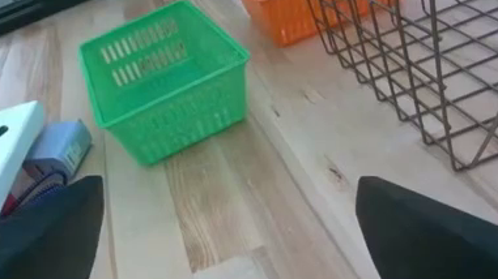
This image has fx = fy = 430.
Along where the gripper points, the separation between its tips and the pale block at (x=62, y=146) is 20.6 centimeters.
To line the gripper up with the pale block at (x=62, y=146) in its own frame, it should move 11.2 centimeters left and 8.1 centimeters down.
